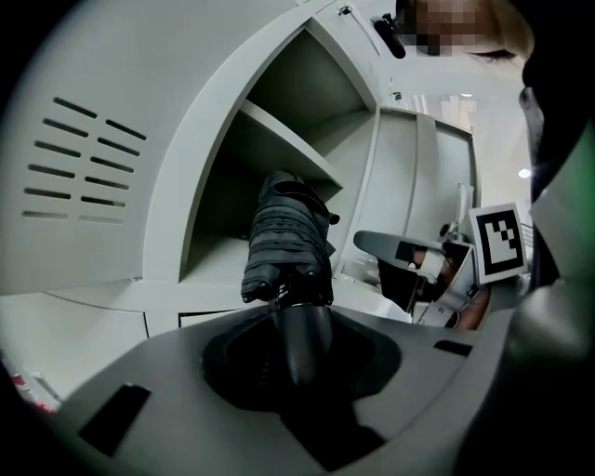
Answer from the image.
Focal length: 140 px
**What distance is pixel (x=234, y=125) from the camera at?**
16.3 centimeters

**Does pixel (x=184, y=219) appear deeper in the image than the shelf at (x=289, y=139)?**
no

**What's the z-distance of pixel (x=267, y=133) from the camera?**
17.3 centimeters

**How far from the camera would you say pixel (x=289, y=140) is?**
18.5 centimeters

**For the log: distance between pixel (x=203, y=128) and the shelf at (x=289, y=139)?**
13.8 centimeters

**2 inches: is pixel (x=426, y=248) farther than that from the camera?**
yes

